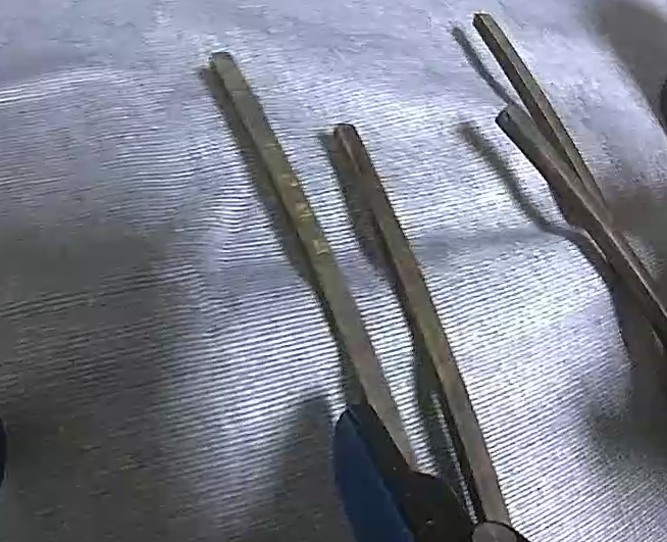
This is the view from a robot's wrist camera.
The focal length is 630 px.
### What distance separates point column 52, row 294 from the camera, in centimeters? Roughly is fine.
It's about 13 centimeters away.

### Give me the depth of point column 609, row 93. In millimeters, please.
Close to 216 millimeters.

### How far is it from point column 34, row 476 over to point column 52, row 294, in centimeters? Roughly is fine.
4 centimeters or so.

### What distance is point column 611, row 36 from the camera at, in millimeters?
It's about 238 millimeters away.

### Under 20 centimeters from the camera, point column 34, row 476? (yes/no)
Yes

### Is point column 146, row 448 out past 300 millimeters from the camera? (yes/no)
No

